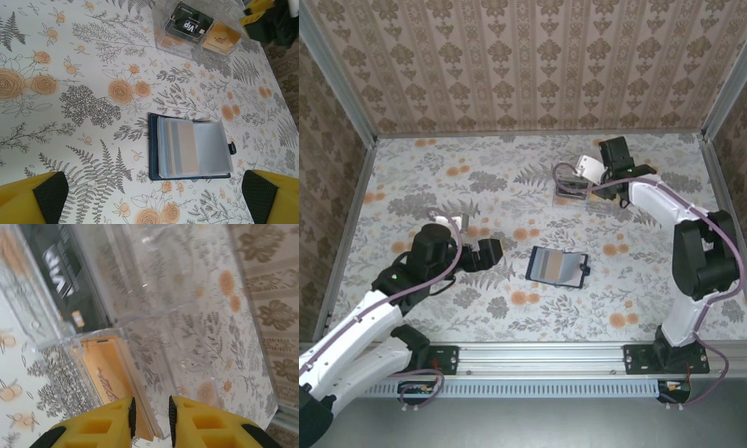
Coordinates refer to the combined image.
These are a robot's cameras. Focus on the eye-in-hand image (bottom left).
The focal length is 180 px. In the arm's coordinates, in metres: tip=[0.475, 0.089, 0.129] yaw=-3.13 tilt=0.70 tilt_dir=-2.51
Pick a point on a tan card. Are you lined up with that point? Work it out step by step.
Tan card: pixel (105, 373)
Where the gripper would land if it went straight down: (117, 383)
Error right in the picture ≈ -0.004 m
Error up in the picture ≈ 0.006 m
Picture right, in the arm's axes = (cos(yaw), sin(yaw)) = (cos(-3.13), sin(-3.13)) = (-1.000, -0.012)
Picture up, in the arm's axes = (-sin(yaw), cos(yaw)) = (0.012, -1.000)
Move = error right × picture right + error up × picture up = -0.004 × (-1.000, -0.012) + 0.006 × (0.012, -1.000) = (0.004, -0.006) m
New position = tip + move = (0.475, 0.089) + (0.004, -0.006) = (0.479, 0.083) m
Distance to move = √(0.004² + (-0.006)²) = 0.007 m
Lined up (within 0.02 m)? 0.007 < 0.02, so yes
